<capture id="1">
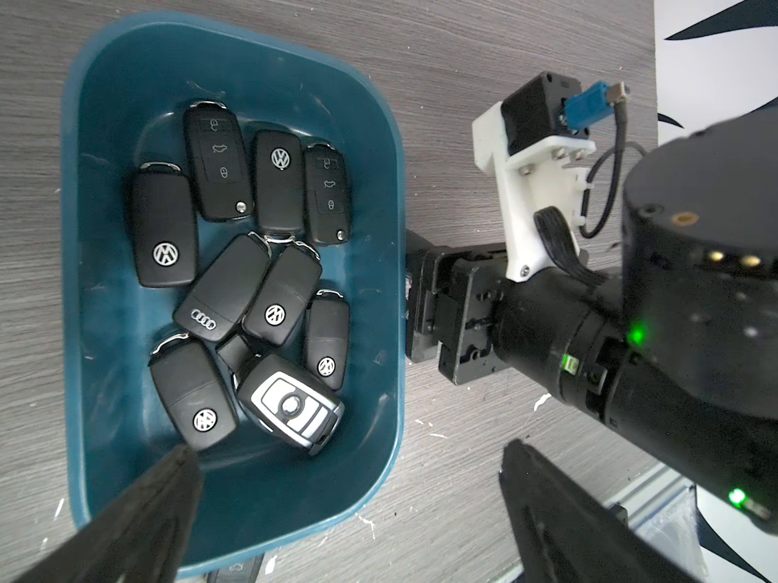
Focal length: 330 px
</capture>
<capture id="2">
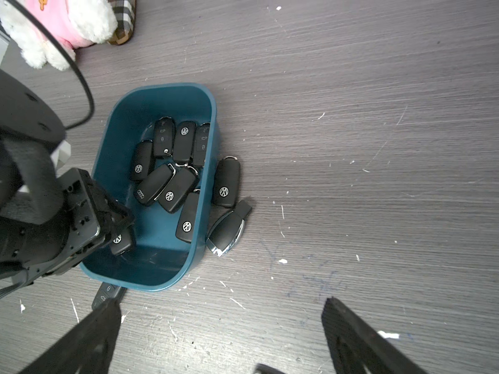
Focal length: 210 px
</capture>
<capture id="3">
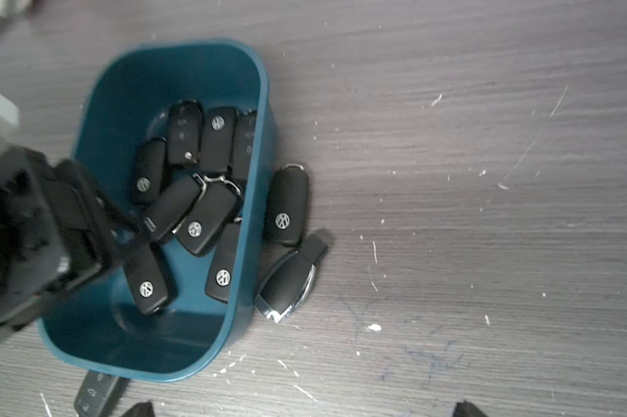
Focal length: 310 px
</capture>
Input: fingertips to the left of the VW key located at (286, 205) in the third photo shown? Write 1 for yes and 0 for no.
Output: 0
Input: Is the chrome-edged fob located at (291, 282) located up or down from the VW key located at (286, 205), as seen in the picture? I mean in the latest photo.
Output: down
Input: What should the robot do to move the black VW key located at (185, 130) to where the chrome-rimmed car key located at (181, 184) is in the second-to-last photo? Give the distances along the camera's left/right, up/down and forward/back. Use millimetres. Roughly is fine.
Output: left 2, down 77, back 19
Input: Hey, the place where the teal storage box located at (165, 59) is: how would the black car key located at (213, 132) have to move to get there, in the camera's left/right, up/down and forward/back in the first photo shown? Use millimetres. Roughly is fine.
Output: left 12, up 21, back 31
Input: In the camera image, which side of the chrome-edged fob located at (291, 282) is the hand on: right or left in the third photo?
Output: right
